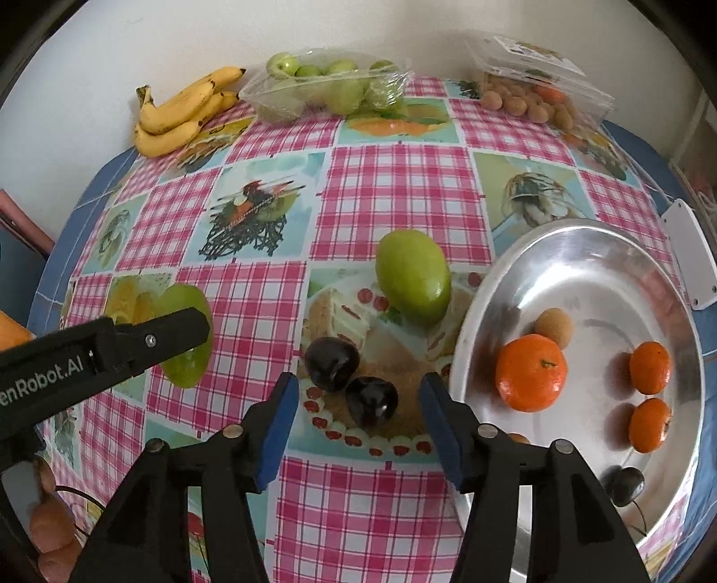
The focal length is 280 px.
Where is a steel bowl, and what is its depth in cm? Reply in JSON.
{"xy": [578, 266], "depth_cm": 14.4}
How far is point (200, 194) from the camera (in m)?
0.233
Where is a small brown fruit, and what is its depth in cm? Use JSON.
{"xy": [554, 324], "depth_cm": 12.4}
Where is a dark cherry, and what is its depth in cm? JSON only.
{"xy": [332, 361], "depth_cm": 13.4}
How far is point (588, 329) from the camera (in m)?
0.136
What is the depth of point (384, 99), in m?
0.216
